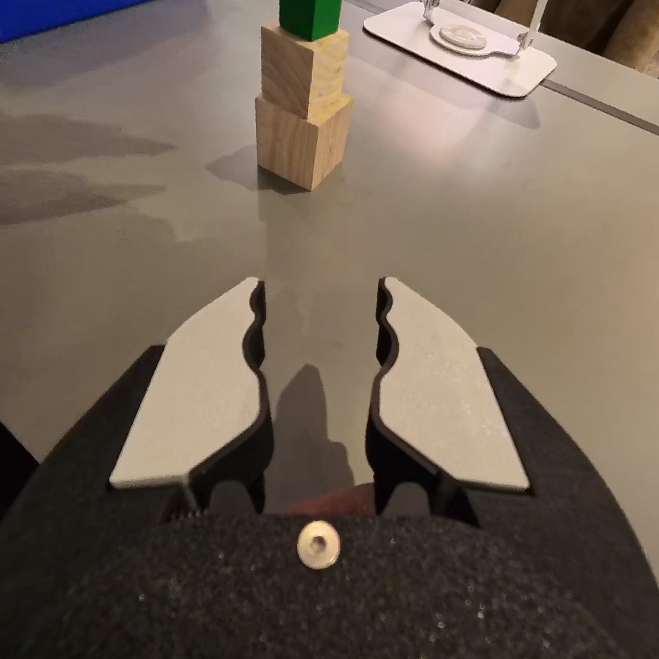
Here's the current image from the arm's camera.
Length of the straight line joining the point at (622, 598) and the point at (85, 271)? In cm, please.
Roughly 24.1 centimeters.
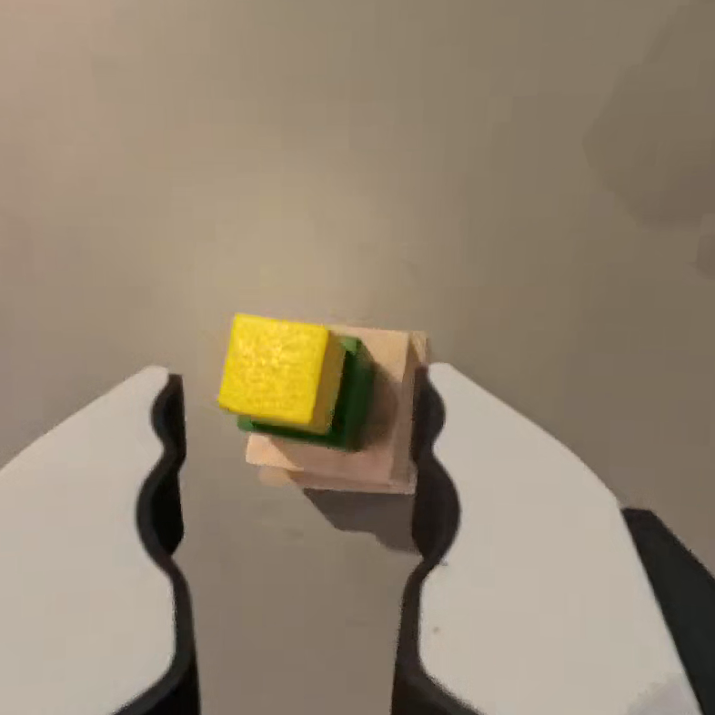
Length of the straight line joining the point at (107, 238) and the point at (567, 62)? In cm, please.
Roughly 19.3 centimeters.
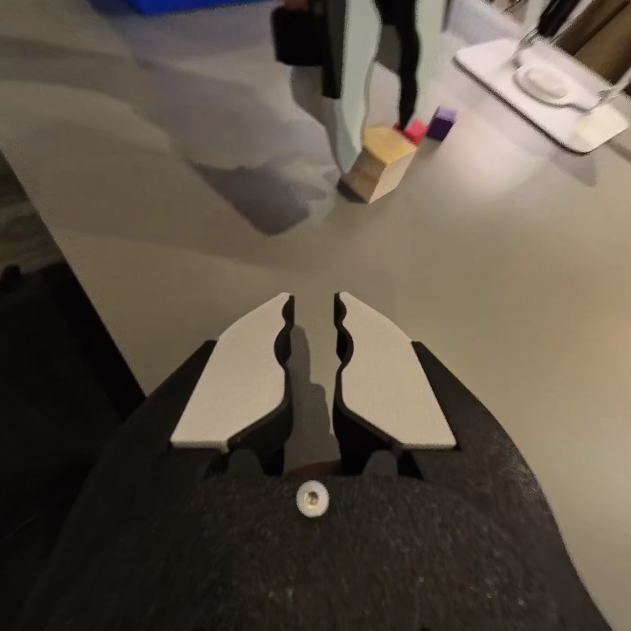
Length of the straight line joining the point at (595, 286) and the point at (226, 404)? In cm, please.
Roughly 32.5 centimeters.
